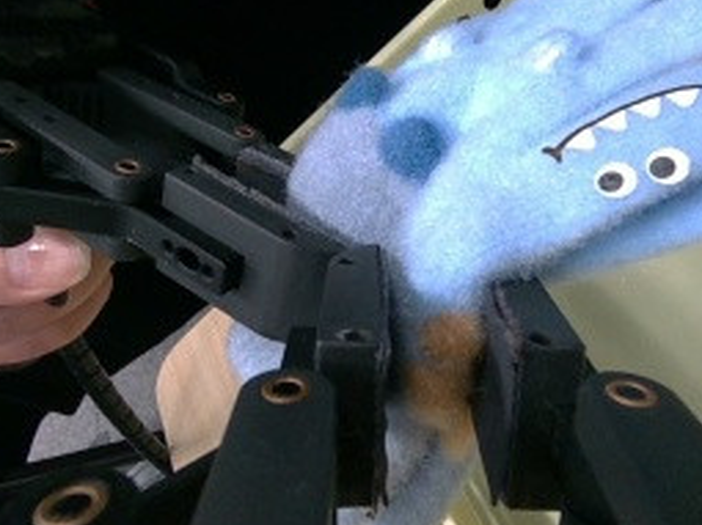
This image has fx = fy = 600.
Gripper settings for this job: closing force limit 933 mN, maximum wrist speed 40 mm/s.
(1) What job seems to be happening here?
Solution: Handling a soft fuzzy item with grippers
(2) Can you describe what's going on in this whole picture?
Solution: Black gripper jaws with copper-coloured joints are close around a fuzzy blue item that has a cartoon face, darker blue dots and a brownish-orange patch. Another black gripper reaches in from the left, where a person's fingers are also visible. A pale yellowish surface and a dark background lie behind them.
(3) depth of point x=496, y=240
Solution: 8 centimetres.
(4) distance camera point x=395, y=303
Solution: 9 centimetres.
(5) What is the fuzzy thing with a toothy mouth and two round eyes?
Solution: A blue plush monster-like item
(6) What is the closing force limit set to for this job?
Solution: The closing force limit is set to 933 mN.
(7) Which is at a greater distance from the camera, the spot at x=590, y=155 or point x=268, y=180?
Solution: Point x=268, y=180.
